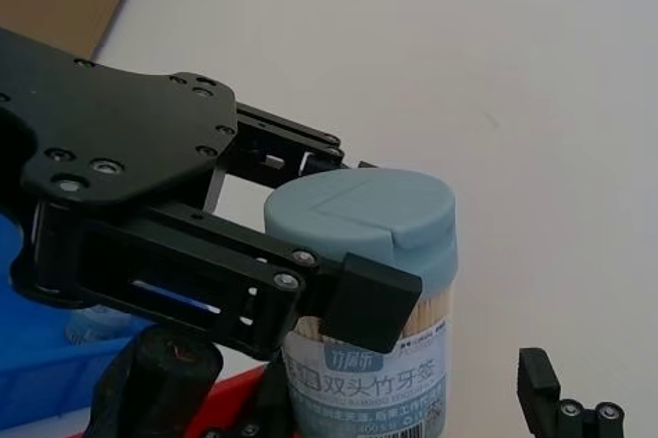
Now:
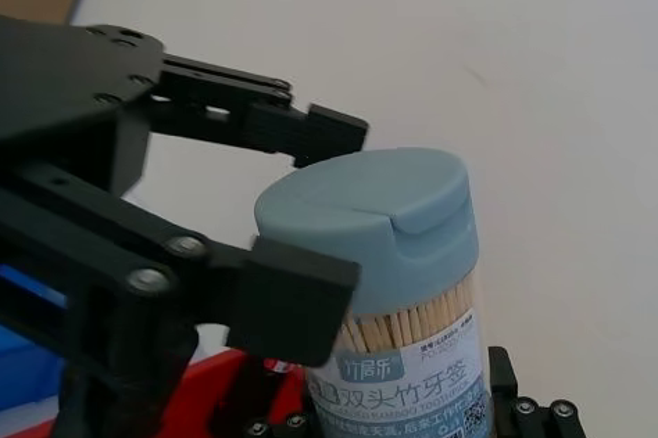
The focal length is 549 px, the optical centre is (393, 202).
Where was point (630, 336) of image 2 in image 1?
[635, 371]
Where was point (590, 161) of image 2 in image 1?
[598, 199]
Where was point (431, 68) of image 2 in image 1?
[446, 105]
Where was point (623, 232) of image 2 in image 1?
[629, 268]
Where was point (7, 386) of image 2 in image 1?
[33, 399]
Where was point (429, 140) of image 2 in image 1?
[442, 174]
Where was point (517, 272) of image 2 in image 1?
[525, 304]
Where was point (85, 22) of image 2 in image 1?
[113, 49]
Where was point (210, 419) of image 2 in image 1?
out of view
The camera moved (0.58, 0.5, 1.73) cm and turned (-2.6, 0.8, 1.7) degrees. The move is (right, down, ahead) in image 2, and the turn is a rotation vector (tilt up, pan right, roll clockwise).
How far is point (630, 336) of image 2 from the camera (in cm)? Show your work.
Same point in image 1: (635, 371)
Lens distortion: small
Corrected for the turn = (635, 371) rotated by (2.6, -0.8, -1.7) degrees = (627, 336)
Shift in x = 627 - 630 = -3 px, too small to triangulate
Depth by eye ≈ 42.1 cm
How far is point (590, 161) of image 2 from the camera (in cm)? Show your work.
Same point in image 1: (598, 199)
Lens distortion: small
Corrected for the turn = (598, 199) rotated by (2.6, -0.8, -1.7) degrees = (589, 168)
Shift in y = 168 - 161 = 7 px, too small to triangulate
Depth by eye ≈ 43.9 cm
